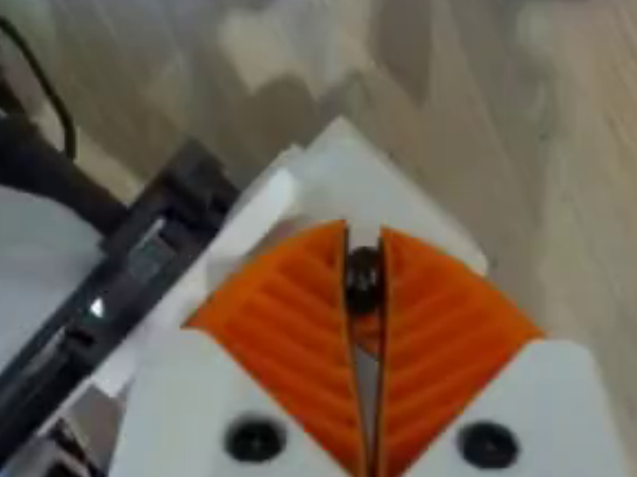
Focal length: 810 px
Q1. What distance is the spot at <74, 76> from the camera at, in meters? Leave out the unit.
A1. 0.37

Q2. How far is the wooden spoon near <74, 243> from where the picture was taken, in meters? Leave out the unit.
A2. wooden spoon not visible

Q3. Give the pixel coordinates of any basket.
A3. not in this picture

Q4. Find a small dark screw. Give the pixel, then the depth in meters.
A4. <360, 282>, 0.18 m

